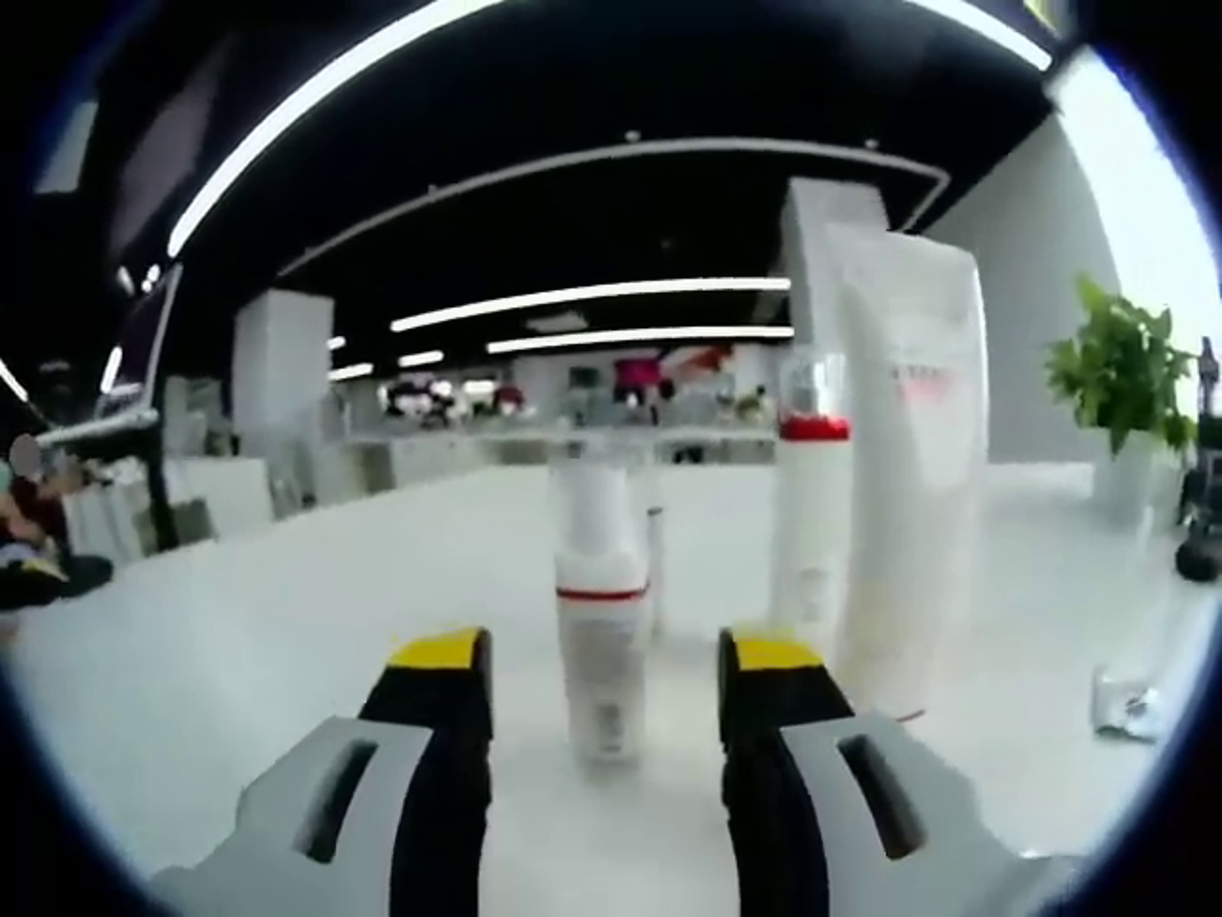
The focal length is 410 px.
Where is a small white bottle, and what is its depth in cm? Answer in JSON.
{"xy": [600, 558], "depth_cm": 11.6}
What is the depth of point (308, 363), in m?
3.58
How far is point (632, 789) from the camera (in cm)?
11.2
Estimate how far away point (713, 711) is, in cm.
15.5
